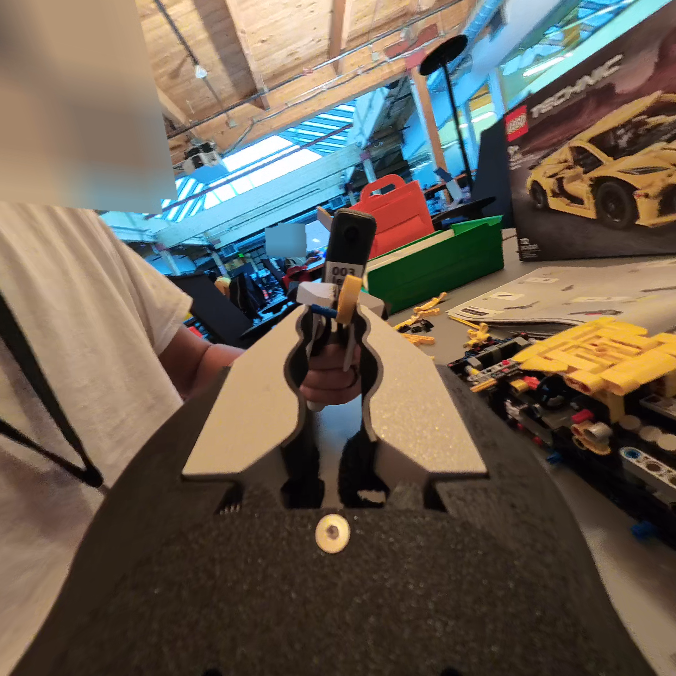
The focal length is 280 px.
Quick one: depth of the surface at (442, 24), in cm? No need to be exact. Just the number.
410
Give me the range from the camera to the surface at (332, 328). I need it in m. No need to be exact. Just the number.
0.26
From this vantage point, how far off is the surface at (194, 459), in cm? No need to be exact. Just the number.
7
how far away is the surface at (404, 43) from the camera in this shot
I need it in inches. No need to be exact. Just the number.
167
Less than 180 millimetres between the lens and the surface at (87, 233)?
no
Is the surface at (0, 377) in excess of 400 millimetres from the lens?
no
